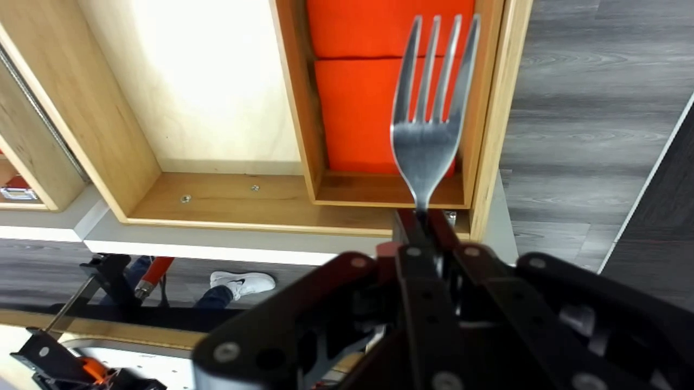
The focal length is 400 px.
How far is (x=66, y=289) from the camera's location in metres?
2.159

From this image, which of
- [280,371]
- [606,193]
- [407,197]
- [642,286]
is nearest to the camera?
[280,371]

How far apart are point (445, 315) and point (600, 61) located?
1.243 meters

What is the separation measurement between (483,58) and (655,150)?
126.8 centimetres

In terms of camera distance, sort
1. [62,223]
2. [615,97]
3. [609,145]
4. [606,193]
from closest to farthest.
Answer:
[62,223], [615,97], [609,145], [606,193]

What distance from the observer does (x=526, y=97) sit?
3.823 ft

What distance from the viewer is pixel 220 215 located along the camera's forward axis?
424 mm

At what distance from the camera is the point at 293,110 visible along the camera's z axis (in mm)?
328

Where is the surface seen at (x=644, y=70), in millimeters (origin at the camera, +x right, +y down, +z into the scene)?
(797, -340, 1077)

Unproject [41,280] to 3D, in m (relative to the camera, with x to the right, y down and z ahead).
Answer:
(-1.654, 0.457, 2.136)

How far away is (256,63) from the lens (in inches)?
14.88

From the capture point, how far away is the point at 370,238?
1.285 feet

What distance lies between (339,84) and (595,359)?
31.6 cm

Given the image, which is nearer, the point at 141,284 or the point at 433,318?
the point at 433,318

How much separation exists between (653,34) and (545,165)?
0.446m

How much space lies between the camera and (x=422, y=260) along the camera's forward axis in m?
0.122

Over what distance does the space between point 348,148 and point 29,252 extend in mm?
2272

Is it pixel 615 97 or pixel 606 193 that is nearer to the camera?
pixel 615 97

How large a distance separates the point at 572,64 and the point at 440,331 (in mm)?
1226

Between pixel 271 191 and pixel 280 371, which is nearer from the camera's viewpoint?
pixel 280 371

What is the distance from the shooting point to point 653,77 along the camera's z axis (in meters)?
1.085

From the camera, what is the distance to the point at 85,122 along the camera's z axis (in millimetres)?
374

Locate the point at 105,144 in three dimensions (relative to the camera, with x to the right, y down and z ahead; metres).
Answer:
(-0.245, -0.052, 0.401)
